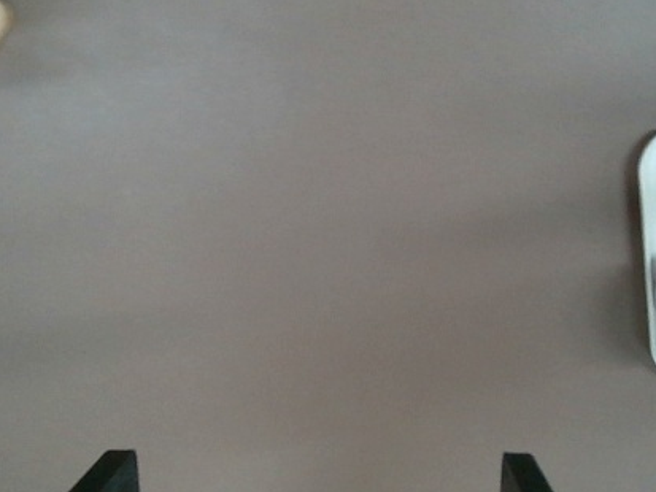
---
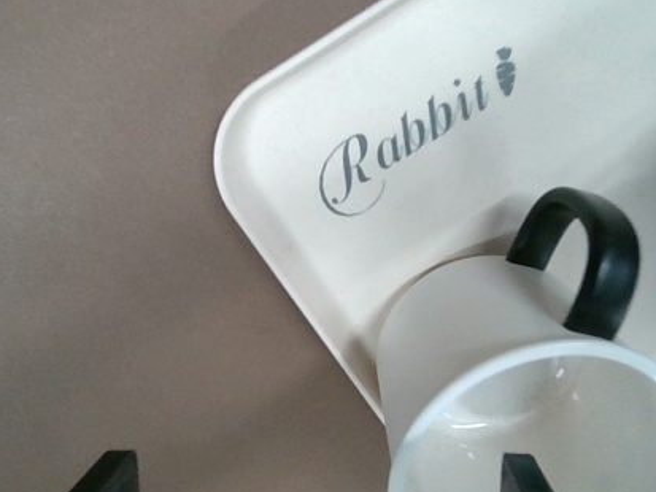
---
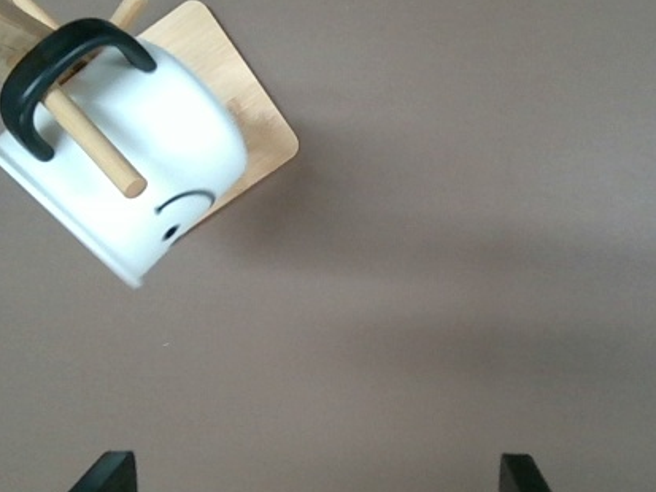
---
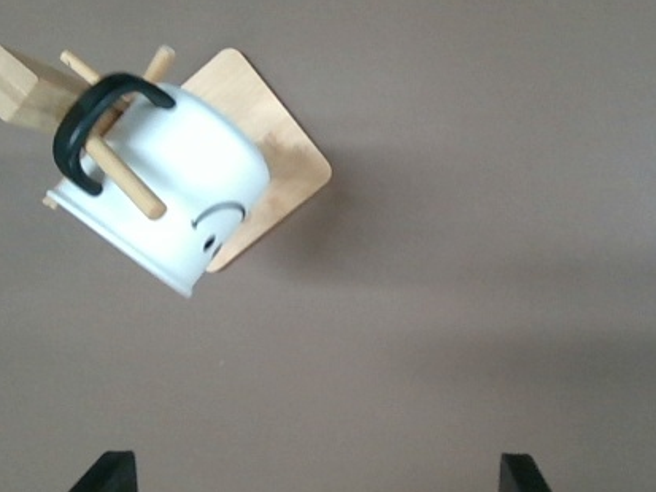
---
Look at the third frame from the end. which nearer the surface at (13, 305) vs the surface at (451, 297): The surface at (451, 297)
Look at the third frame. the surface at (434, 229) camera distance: 562 millimeters
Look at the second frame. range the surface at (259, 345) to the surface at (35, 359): 93 millimeters
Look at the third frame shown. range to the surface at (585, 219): 560 millimeters
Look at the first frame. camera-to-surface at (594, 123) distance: 477 millimeters
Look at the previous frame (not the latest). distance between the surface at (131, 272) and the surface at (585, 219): 429 millimeters
